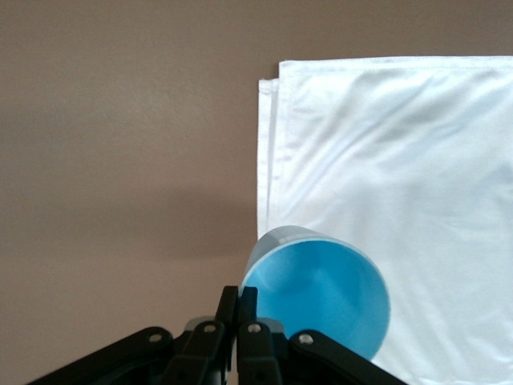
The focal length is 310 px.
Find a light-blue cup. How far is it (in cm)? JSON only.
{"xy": [316, 282], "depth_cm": 22.8}
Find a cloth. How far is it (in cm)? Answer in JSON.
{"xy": [385, 152], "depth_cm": 29.3}
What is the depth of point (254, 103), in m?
0.288
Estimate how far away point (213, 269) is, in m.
0.331
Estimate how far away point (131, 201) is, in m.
0.315
